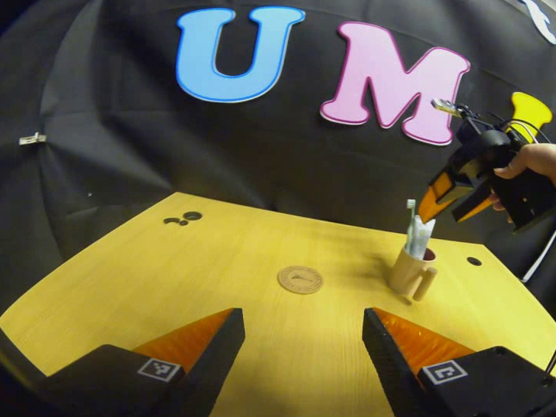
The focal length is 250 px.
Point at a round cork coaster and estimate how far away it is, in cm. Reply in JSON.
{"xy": [300, 279], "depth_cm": 46.2}
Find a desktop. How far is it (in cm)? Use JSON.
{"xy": [245, 252], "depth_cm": 51.6}
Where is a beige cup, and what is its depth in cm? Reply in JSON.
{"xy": [410, 273], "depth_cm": 42.9}
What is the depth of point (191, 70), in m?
0.487
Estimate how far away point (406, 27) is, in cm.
43.1
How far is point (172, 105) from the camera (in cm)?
54.1
